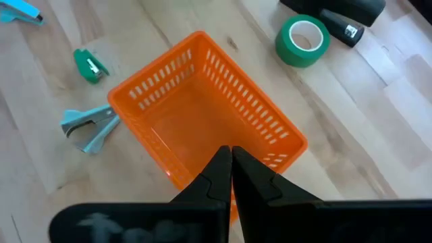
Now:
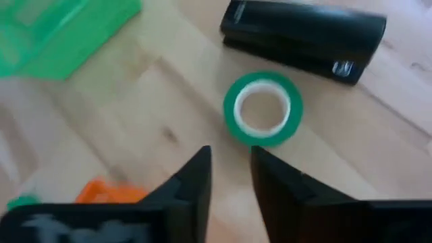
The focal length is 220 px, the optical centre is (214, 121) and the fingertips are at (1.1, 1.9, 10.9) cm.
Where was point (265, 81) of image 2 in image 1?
[310, 20]
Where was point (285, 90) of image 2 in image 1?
[321, 29]
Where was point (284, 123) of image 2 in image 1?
[319, 46]
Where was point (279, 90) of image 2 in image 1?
[318, 27]
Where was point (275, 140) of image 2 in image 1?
[312, 55]
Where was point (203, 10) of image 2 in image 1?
out of view
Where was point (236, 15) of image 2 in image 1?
out of view
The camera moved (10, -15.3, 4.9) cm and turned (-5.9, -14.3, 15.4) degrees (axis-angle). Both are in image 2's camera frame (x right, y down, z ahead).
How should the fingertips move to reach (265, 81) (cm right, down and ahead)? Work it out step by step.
Same point in image 1: (310, 20)
Lens distortion: small
Corrected for the turn = (310, 20) rotated by (5.9, 14.3, -15.4) degrees = (351, -62)
Parallax in y = -62 − 81 = -143 px
Pixels from centre = -62 − 121 = -183 px
Depth = (focal length × move down − pixels from centre × move ahead) ÷ parallax = (220 × (-15.3) − (-183) × 4.9) ÷ (-143) = (-3366 − (-896.7)) ÷ (-143) = -2469.3 ÷ (-143) = 17.3 cm
Right of the camera = (x − centre x) × depth ÷ focal length = (265 − 214) × 17.3 ÷ 220 = 4.0 cm
Down from the camera = (y − centre y) × depth ÷ focal length = (81 − 121) × 17.3 ÷ 220 = -3.1 cm
Offset = (right, down, depth) − fingertips = (4.0, -3.1, 17.3) − (1.1, 1.9, 10.9) = (2.9, -5.0, 6.4) cm
Is that point where the fingertips would close? no
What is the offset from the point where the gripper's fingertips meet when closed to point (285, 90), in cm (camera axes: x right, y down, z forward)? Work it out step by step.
Same point in image 1: (321, 29)
Lens distortion: small
Corrected for the turn = (321, 29) rotated by (5.9, 14.3, -15.4) degrees = (368, -57)
Parallax in y = -57 − 90 = -147 px
Pixels from centre = -57 − 121 = -178 px
Depth = (focal length × move down − pixels from centre × move ahead) ÷ parallax = (220 × (-15.3) − (-178) × 4.9) ÷ (-147) = (-3366 − (-872.2)) ÷ (-147) = -2493.8 ÷ (-147) = 17.0 cm
Right of the camera = (x − centre x) × depth ÷ focal length = (285 − 214) × 17.0 ÷ 220 = 5.5 cm
Down from the camera = (y − centre y) × depth ÷ focal length = (90 − 121) × 17.0 ÷ 220 = -2.4 cm
Offset = (right, down, depth) − fingertips = (5.5, -2.4, 17.0) − (1.1, 1.9, 10.9) = (4.4, -4.3, 6.1) cm
Is that point where the fingertips would close? no
